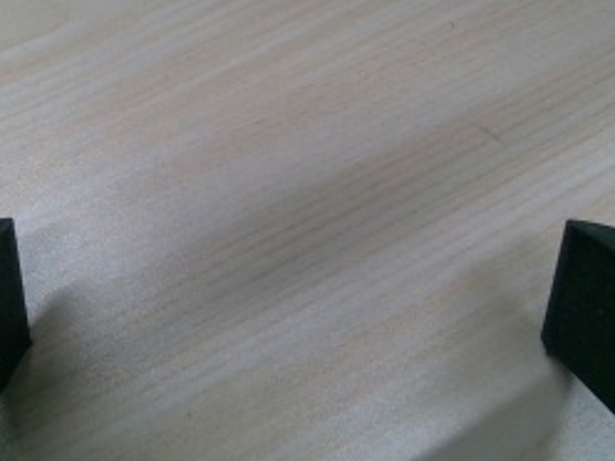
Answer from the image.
1. what depth is the spot at column 311, row 380 at
Reply in plain English.
That's 97 mm.
2. what depth is the spot at column 353, row 340 at
Reply in plain English.
That's 100 mm.
3. what depth is the spot at column 3, row 231 at
Reply in plain English.
That's 72 mm.
4. what depth is the spot at column 350, row 194 at
Reply in plain English.
That's 113 mm.
5. what depth is the spot at column 318, row 154 at
Reply in plain English.
That's 116 mm.
6. what depth is the spot at column 425, row 259 at
Reply in plain English.
That's 109 mm.
